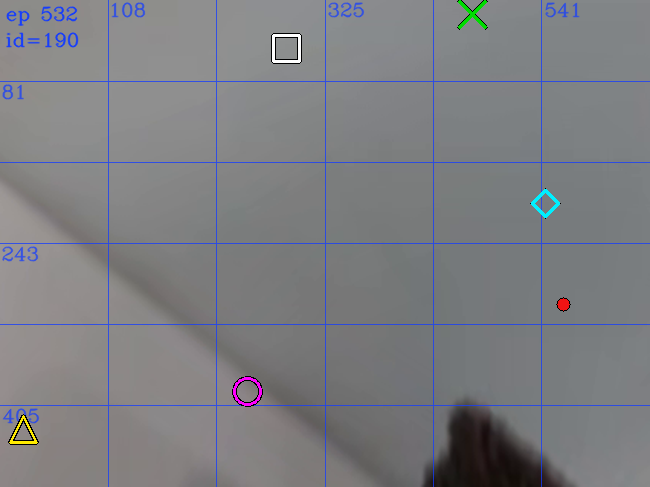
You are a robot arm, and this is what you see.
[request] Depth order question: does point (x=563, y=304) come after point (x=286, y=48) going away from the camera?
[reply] yes
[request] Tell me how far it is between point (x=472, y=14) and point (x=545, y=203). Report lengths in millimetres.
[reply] 102 millimeters
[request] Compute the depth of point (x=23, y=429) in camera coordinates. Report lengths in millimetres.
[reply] 311 millimeters
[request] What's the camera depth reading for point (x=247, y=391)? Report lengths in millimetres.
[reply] 442 millimeters
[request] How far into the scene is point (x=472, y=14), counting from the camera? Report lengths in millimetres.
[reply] 364 millimeters
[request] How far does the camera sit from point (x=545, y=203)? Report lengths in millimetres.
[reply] 422 millimeters
